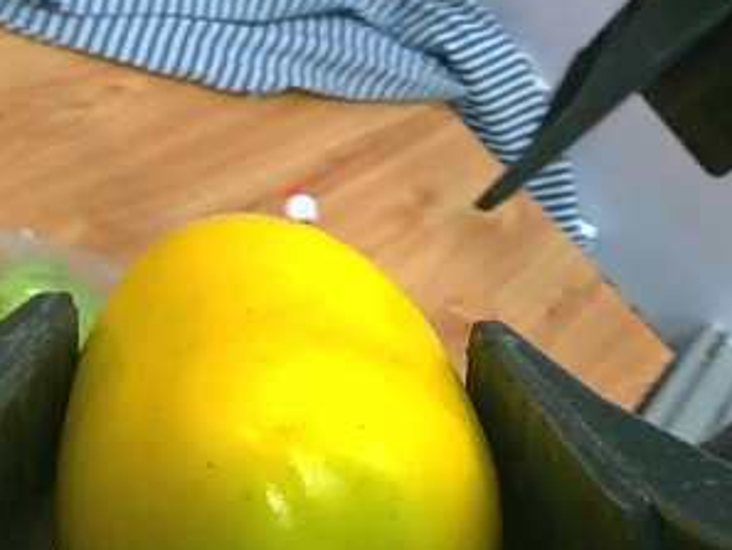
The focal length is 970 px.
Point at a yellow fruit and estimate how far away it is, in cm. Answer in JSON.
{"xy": [279, 524], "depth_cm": 9.5}
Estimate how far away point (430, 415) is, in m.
0.108
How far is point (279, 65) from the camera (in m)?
0.667
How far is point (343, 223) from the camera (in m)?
0.631
